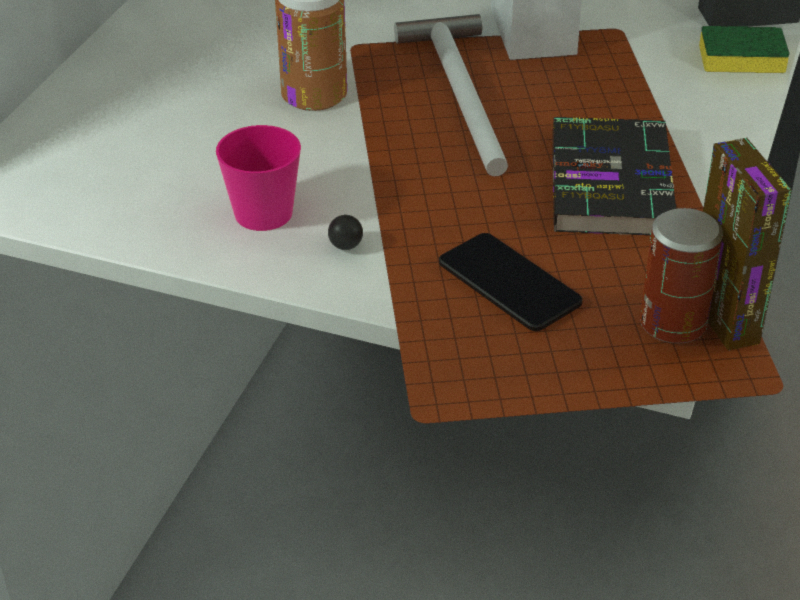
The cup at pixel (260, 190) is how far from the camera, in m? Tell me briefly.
Approximately 1.53 meters.

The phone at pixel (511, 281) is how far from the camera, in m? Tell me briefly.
Approximately 1.50 meters.

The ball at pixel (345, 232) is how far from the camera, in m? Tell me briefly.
Approximately 1.53 meters.

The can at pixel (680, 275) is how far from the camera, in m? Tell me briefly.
Approximately 1.38 meters.

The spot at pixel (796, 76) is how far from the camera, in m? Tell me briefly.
Approximately 2.45 meters.

